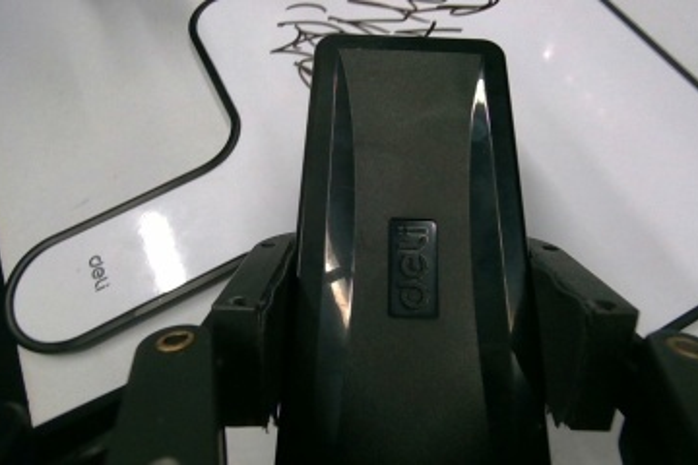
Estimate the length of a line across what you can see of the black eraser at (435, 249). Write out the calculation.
Actual size ~ 4.2 cm
Endpoints: (299, 249), (524, 249)
Size in pixels = 524 - 299 = 225 px
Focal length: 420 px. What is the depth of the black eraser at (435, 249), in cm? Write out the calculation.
Distance from the camera = focal length * actual size / size in pixels = 420 * 4.2 / 225 = 7.8 cm
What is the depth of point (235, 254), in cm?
14.0
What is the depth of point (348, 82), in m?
0.089
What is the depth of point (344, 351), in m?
0.072
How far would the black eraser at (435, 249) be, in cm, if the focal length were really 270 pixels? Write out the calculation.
Distance from the camera = focal length * actual size / size in pixels = 270 * 4.2 / 225 = 5.0 cm
